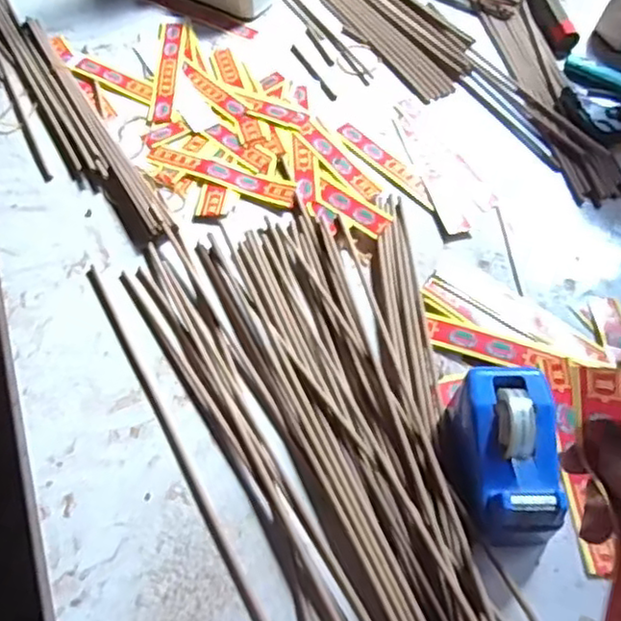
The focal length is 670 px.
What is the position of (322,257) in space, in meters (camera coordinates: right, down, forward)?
(0.009, -0.042, 0.532)

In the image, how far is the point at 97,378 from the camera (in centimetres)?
46.6

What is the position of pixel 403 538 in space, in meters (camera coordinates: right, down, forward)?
(0.056, 0.139, 0.412)

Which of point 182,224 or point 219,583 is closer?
point 219,583

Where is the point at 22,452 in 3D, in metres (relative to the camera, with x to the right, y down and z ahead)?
(-0.190, 0.093, 0.438)

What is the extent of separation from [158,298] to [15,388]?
0.385 feet

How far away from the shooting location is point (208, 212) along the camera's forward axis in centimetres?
54.9

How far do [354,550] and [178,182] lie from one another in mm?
331

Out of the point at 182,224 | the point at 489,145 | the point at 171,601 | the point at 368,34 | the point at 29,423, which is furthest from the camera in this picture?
the point at 368,34

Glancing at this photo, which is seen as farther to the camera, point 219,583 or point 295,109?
point 295,109

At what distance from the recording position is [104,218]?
0.547m

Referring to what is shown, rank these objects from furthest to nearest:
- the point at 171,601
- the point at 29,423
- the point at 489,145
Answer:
the point at 489,145
the point at 29,423
the point at 171,601

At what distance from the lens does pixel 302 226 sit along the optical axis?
0.547 metres

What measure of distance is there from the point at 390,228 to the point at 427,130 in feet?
0.445

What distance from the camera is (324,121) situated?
614 mm

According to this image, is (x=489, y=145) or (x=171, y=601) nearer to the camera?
(x=171, y=601)

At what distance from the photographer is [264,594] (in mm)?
393

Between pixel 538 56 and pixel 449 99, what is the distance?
115 millimetres

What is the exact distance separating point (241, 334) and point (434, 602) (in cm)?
21.8

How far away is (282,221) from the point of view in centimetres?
55.0

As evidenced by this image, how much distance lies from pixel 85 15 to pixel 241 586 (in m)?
0.593

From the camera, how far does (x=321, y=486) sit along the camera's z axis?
1.404 feet

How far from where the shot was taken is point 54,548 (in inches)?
15.85
